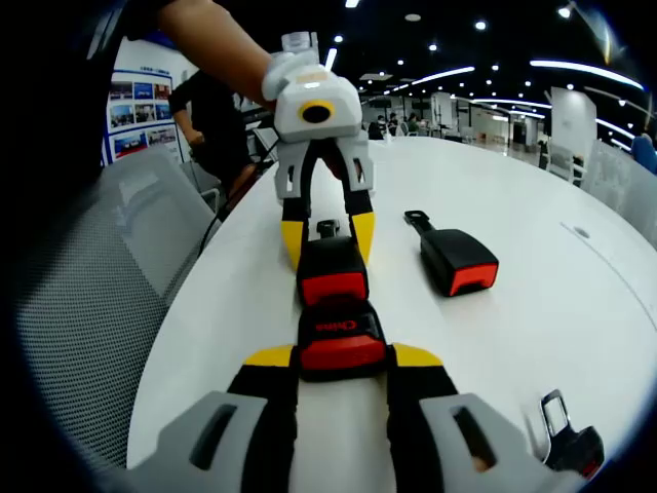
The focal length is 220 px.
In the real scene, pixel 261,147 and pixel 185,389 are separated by 44 in, point to point.
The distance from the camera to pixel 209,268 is 9 in.
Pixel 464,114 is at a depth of 173 in.
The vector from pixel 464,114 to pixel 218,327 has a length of 270 in.
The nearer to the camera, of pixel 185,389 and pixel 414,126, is pixel 185,389.
